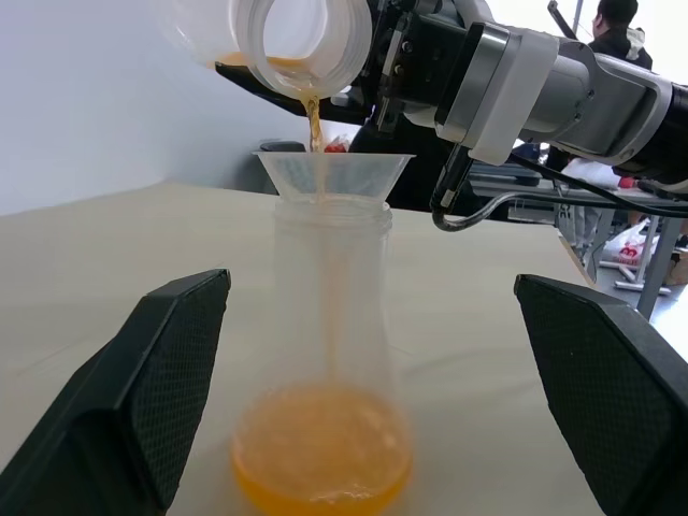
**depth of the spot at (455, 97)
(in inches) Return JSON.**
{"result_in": 7.0}

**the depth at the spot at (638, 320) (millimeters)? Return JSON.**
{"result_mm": 70}

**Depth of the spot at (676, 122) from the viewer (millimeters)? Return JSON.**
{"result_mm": 225}

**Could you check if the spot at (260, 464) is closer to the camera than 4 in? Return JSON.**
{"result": false}

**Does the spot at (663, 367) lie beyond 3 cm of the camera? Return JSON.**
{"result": true}

